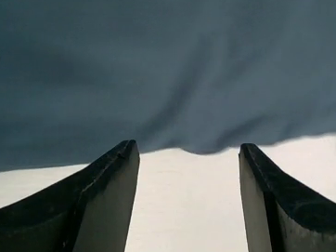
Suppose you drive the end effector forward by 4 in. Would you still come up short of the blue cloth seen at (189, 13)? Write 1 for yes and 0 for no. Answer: 0
